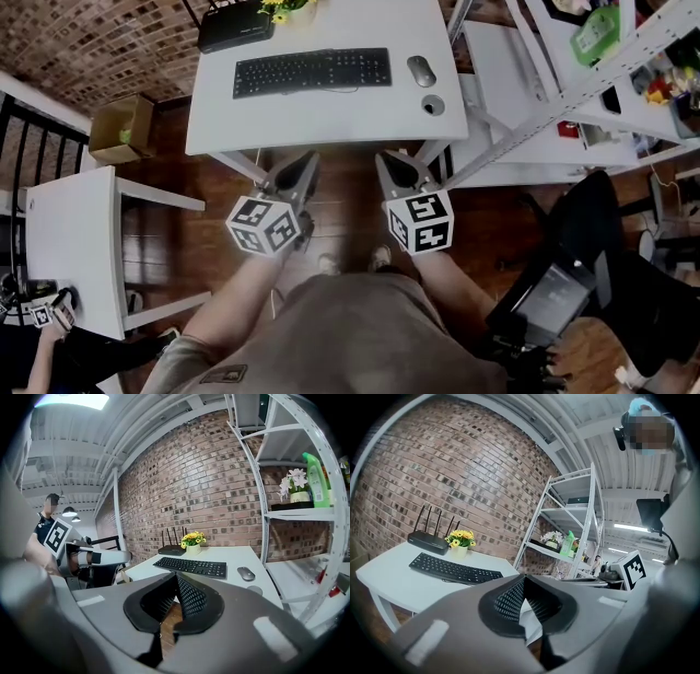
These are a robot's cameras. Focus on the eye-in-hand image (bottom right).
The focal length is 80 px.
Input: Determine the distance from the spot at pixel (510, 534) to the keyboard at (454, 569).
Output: 61.0 cm
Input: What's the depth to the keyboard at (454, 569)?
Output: 27.8 cm
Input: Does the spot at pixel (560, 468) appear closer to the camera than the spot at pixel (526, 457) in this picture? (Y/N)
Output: N
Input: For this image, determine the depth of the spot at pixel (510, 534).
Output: 85.1 cm
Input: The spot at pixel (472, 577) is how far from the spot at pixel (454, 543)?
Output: 21.7 cm
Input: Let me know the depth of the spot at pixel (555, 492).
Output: 108.9 cm
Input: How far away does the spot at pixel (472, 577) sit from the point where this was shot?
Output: 30.1 cm
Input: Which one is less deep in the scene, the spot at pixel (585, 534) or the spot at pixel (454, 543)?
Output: the spot at pixel (454, 543)
